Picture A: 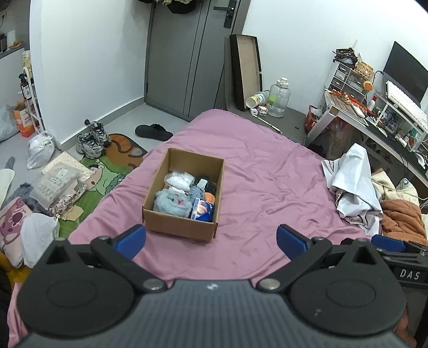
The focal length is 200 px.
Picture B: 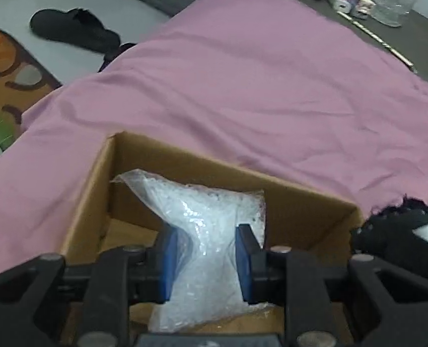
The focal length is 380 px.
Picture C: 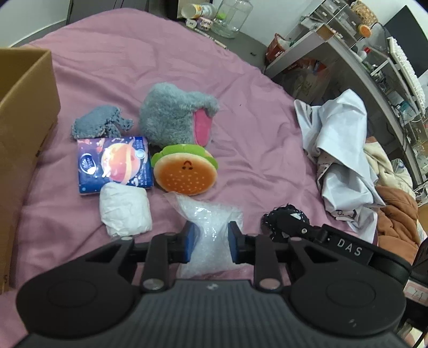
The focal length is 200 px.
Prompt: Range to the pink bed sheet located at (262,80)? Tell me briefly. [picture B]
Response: About 0.398m.

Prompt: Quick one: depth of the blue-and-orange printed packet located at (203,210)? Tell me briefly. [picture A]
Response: It's about 0.442m away.

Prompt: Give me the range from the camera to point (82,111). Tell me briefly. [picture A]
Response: Roughly 1.158m.

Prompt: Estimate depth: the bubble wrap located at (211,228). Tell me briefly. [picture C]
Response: 0.141m from the camera.

